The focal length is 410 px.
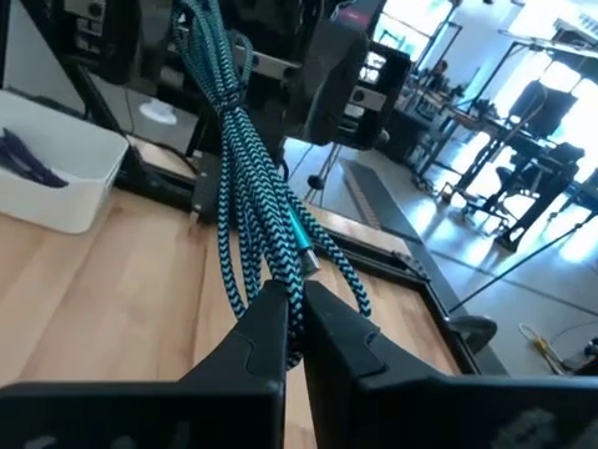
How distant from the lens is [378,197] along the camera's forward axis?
12.202ft

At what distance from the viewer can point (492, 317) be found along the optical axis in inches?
110.44

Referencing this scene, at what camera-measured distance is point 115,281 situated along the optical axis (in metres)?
0.41

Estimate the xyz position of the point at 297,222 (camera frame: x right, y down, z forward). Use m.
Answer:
(-0.001, -0.001, 0.120)

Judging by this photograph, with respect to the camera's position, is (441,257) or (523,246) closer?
(441,257)

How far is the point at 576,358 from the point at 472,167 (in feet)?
8.00

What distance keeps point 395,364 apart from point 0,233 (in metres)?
0.46

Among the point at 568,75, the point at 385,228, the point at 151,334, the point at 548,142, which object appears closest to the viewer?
the point at 151,334

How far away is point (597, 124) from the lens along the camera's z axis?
447.3 cm

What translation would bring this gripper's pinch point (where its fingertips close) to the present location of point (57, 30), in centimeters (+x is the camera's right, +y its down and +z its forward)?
(-12.2, -11.8, 8.2)

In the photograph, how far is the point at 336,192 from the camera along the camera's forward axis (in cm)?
333.0

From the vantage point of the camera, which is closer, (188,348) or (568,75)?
(188,348)

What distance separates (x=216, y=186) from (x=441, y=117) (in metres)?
4.74

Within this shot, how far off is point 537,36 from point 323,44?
5643 mm

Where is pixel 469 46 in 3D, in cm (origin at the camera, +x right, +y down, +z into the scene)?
(196.4, -207.0, 489.2)

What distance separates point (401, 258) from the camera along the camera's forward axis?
760 millimetres

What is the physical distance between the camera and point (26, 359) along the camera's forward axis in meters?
0.30

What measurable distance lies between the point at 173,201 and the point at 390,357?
0.55 metres

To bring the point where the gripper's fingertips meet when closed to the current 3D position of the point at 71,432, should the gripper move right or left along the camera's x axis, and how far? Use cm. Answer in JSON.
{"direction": "left", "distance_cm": 1.8}

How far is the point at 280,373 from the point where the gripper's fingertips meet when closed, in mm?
50

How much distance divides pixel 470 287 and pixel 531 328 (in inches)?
18.28

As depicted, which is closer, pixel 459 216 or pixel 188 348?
pixel 188 348

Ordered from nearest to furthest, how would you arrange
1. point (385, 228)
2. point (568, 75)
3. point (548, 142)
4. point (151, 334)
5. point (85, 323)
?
point (85, 323), point (151, 334), point (385, 228), point (548, 142), point (568, 75)

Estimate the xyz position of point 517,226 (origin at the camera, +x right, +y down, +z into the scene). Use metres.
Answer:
(2.190, 0.019, 4.287)

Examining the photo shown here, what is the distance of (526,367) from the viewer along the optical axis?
245.8cm

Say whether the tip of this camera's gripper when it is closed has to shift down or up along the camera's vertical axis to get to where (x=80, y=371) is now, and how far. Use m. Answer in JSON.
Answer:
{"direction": "down", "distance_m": 0.105}

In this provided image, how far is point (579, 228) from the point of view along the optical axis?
5.02m
